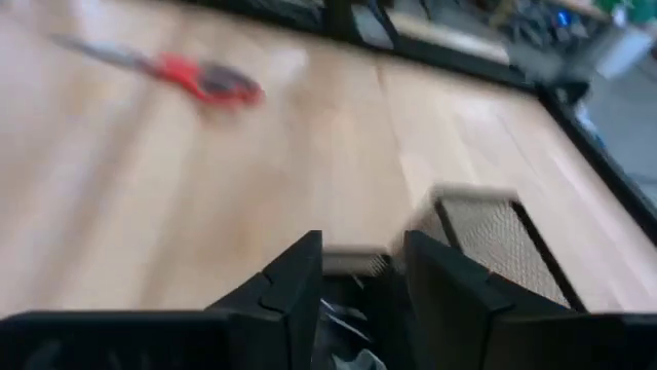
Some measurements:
**Question:** Would you say the red-handled scissors at (x=220, y=86) is left or right of the gripper? Reply in plain English.
**Answer:** To center on the red-handled scissors at (x=220, y=86), the arm must translate left.

